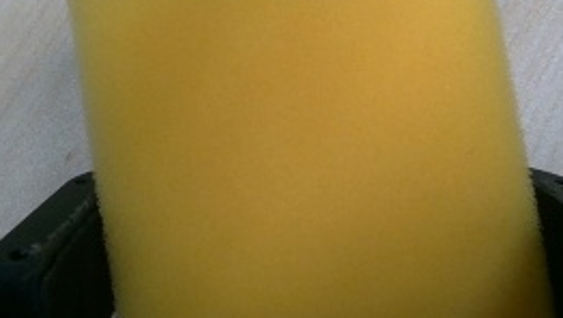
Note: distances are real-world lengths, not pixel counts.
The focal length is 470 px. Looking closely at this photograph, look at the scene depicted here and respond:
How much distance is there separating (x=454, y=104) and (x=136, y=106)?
0.170 ft

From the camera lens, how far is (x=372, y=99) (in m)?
0.08

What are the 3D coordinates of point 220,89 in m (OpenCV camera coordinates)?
(-0.010, -0.011, 0.075)

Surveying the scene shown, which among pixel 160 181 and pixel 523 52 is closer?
pixel 160 181

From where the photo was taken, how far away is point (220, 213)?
0.239 feet

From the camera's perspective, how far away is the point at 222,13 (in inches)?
2.98

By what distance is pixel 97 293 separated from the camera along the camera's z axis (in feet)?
0.26

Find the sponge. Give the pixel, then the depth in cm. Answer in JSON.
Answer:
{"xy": [301, 168], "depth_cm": 7.4}

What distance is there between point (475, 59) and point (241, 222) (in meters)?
0.05

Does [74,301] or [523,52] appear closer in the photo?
[74,301]

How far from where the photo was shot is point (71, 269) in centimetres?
6.9

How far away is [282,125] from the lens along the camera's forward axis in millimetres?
75

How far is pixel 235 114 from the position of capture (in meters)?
0.07

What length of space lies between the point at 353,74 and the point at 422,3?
0.055 ft

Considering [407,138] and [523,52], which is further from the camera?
[523,52]

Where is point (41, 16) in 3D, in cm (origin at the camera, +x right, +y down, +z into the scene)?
(-5.5, -3.3, 10.5)

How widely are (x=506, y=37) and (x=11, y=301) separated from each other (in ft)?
0.37

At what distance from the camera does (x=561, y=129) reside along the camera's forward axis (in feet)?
0.36
